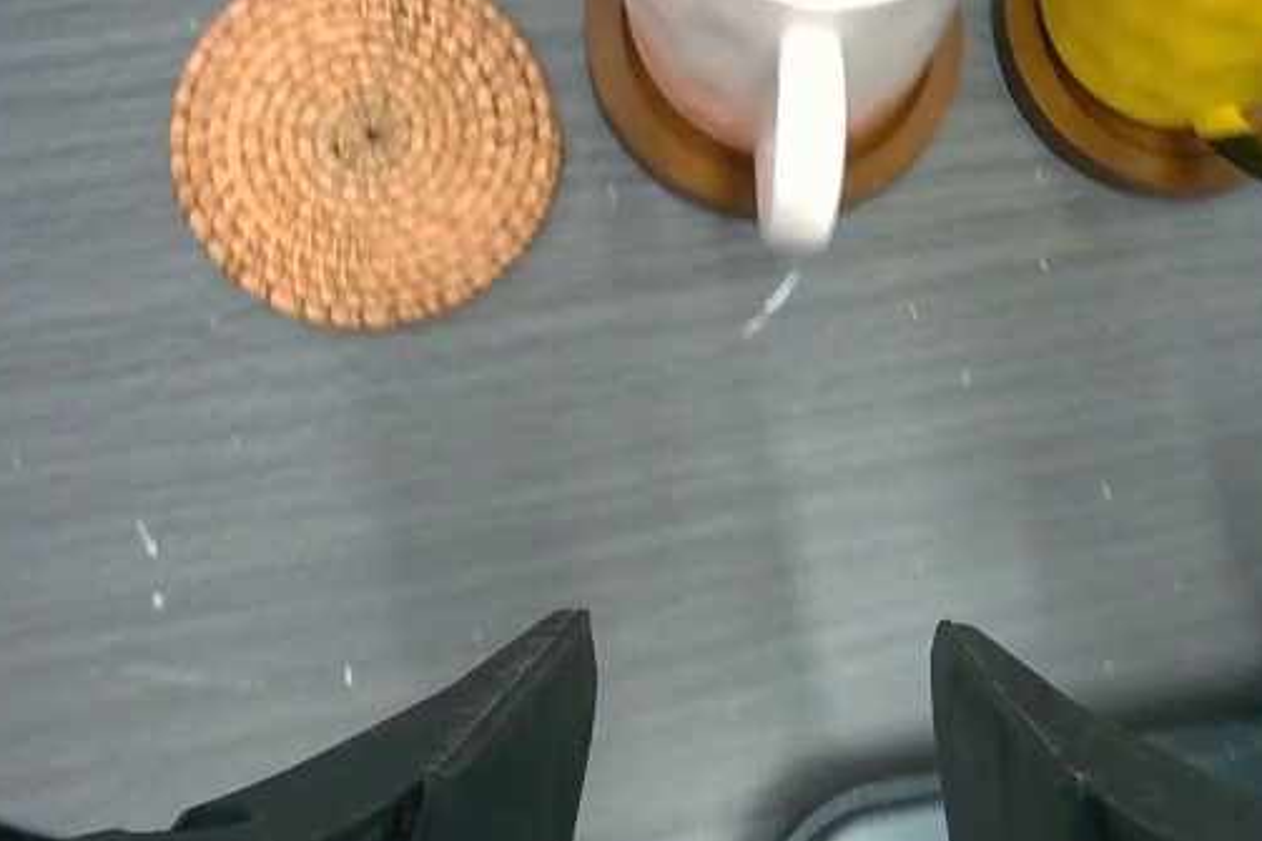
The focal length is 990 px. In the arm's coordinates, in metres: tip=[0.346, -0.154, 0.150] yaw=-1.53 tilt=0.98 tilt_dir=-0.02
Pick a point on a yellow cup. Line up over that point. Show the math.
Yellow cup: pixel (1187, 18)
Going straight down, the gripper lands at: (716, 627)
Gap right in the picture: about 0.106 m
Gap up in the picture: about 0.147 m
Picture right, in the arm's axes = (cos(yaw), sin(yaw)) = (cos(-1.53), sin(-1.53)) = (0.041, -0.999)
Picture up, in the arm's axes = (-sin(yaw), cos(yaw)) = (0.999, 0.041)
Move = gap right * picture right + gap up * picture up = 0.106 * (0.041, -0.999) + 0.147 * (0.999, 0.041) = (0.151, -0.100) m
New position = tip + move = (0.346, -0.154) + (0.151, -0.100) = (0.497, -0.254) m
Length of the move = sqrt(0.151^2 + (-0.100)^2) = 0.181 m
Lined up before the move (within 0.02 m)? 0.181 >= 0.02, so no
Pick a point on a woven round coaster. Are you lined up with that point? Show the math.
Woven round coaster: pixel (367, 136)
Going straight down, the gripper lands at: (716, 627)
Gap right in the picture: about -0.102 m
Gap up in the picture: about 0.135 m
Picture right, in the arm's axes = (cos(yaw), sin(yaw)) = (cos(-1.53), sin(-1.53)) = (0.041, -0.999)
Picture up, in the arm's axes = (-sin(yaw), cos(yaw)) = (0.999, 0.041)
Move = gap right * picture right + gap up * picture up = -0.102 * (0.041, -0.999) + 0.135 * (0.999, 0.041) = (0.131, 0.107) m
New position = tip + move = (0.346, -0.154) + (0.131, 0.107) = (0.477, -0.047) m
Length of the move = sqrt(0.131^2 + 0.107^2) = 0.169 m
Lined up (within 0.02 m)? 0.169 >= 0.02, so no
